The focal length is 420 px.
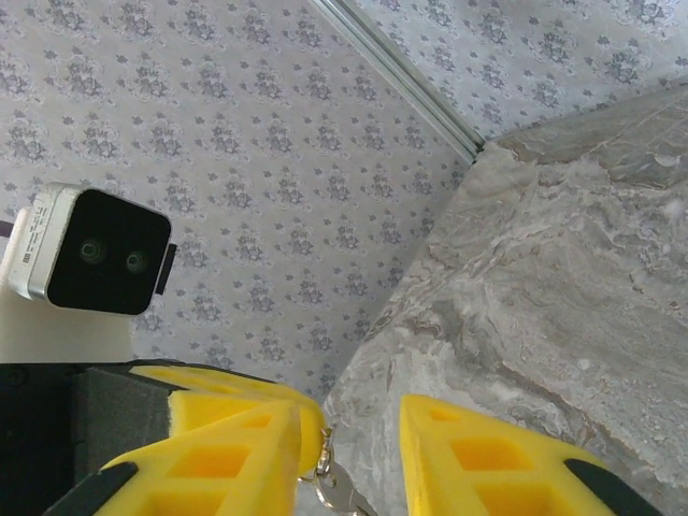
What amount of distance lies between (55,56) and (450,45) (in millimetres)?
569

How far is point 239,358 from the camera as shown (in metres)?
0.68

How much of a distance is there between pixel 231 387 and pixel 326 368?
63.8cm

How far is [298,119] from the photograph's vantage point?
0.70 meters

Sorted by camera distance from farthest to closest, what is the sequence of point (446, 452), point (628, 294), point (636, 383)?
point (628, 294) → point (636, 383) → point (446, 452)

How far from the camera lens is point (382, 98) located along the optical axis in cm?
75.8

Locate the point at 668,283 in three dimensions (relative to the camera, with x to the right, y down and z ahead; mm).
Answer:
(274, 21, 353)

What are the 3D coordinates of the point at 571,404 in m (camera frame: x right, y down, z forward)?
(0.193, 0.125, 0.356)

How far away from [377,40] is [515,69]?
9.59 inches

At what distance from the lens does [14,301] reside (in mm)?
141

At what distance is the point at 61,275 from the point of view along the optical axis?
0.441ft

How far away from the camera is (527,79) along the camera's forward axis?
0.62m

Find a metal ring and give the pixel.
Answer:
(326,464)

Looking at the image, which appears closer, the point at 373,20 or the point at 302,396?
the point at 302,396

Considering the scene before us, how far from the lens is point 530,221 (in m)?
0.54

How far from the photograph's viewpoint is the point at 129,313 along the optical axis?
0.521 feet

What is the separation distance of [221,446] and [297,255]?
0.65 m
